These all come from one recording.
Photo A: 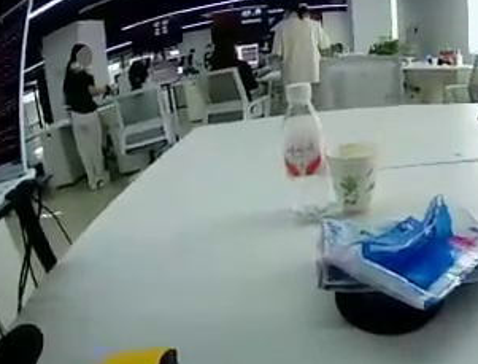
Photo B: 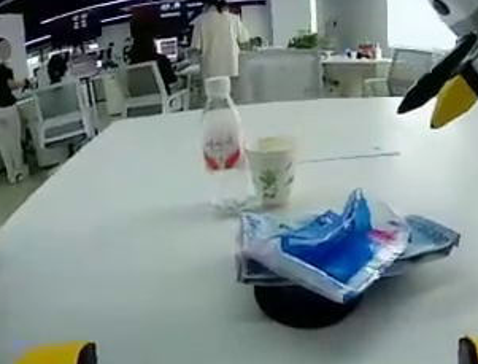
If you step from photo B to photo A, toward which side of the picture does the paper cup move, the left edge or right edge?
right edge
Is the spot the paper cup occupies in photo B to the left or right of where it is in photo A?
left
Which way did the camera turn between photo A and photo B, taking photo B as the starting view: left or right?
left
